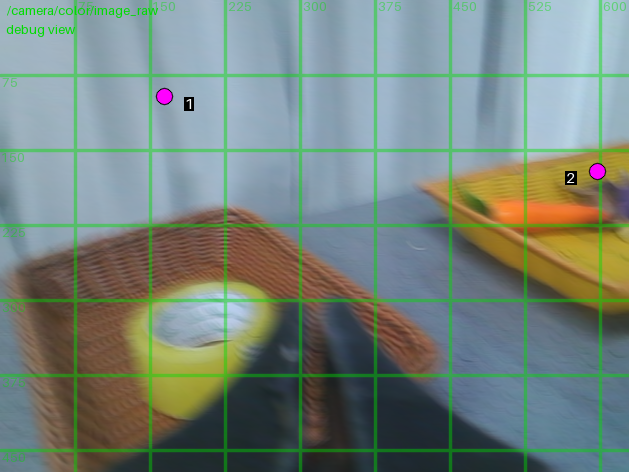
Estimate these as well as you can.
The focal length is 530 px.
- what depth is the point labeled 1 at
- Estimated at 628 millimeters.
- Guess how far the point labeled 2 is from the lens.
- Depth: 732 millimeters.
